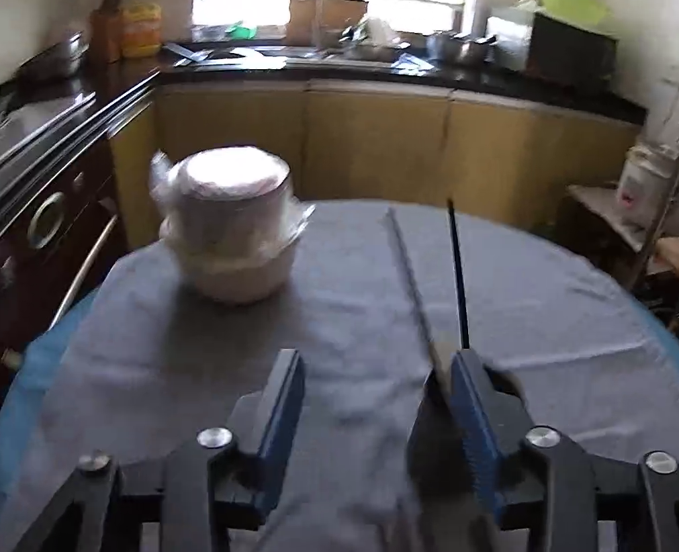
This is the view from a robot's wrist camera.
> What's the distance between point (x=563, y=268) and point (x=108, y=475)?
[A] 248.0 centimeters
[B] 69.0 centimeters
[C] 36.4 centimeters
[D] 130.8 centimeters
B
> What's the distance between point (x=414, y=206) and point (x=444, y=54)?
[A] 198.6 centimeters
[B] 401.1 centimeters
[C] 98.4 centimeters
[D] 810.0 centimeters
C
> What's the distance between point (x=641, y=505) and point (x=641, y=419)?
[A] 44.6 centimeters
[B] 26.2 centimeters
A
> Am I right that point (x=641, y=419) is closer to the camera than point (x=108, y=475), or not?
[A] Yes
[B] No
B
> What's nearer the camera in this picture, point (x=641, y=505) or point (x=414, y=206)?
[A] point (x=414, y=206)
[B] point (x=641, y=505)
B
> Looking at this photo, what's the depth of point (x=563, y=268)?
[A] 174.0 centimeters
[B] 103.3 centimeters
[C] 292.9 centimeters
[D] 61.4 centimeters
D
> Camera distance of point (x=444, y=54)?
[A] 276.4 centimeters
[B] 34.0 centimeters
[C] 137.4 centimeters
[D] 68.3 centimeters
C
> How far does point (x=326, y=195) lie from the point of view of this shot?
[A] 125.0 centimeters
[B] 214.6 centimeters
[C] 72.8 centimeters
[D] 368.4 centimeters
A
